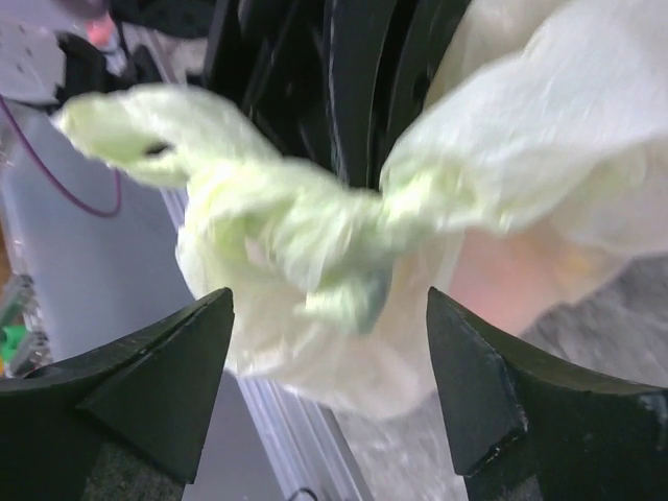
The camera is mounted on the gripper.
Compared with the surface at <580, 385>, the surface at <460, 436> is farther from the lens by 4 centimeters.
Relative to the camera, the surface at <63, 437> sits at a depth of 6 centimeters.
The depth of the surface at <280, 192> is 12 centimeters.
The depth of the surface at <315, 424> is 39 centimeters.
The depth at the surface at <614, 380> is 7 centimeters.
